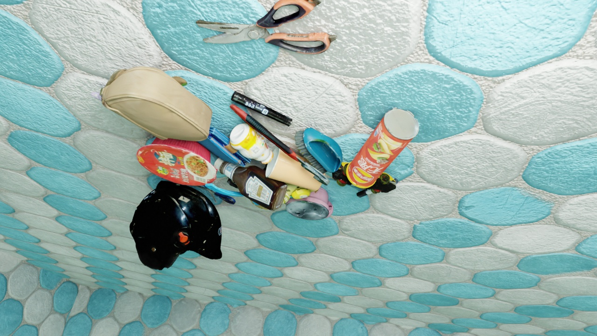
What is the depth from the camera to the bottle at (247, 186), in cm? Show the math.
Edges: (215, 160), (283, 201)
Physical span across the line of sight ~ 19.0 cm
Span in pixels = sqrt((283 - 215)**2 + (201 - 160)**2) = 79 px
Focal length ~ 430 px
Depth = focal length * physical span / span in pixels = 430 * 19.0 / 79 = 103.4 cm
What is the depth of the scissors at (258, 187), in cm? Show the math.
Edges: (229, 179), (269, 204)
Physical span across the line of sight ~ 12.3 cm
Span in pixels = sqrt((269 - 229)**2 + (204 - 179)**2) = 47 px
Depth = focal length * physical span / span in pixels = 430 * 12.3 / 47 = 112.5 cm
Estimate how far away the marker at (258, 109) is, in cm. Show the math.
Edges: (231, 95), (291, 124)
Physical span across the line of sight ~ 13.1 cm
Span in pixels = sqrt((291 - 231)**2 + (124 - 95)**2) = 67 px
Depth = focal length * physical span / span in pixels = 430 * 13.1 / 67 = 84.1 cm
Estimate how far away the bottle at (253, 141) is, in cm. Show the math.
Edges: (232, 129), (271, 159)
Physical span across the line of sight ~ 10.8 cm
Span in pixels = sqrt((271 - 232)**2 + (159 - 129)**2) = 49 px
Depth = focal length * physical span / span in pixels = 430 * 10.8 / 49 = 94.8 cm
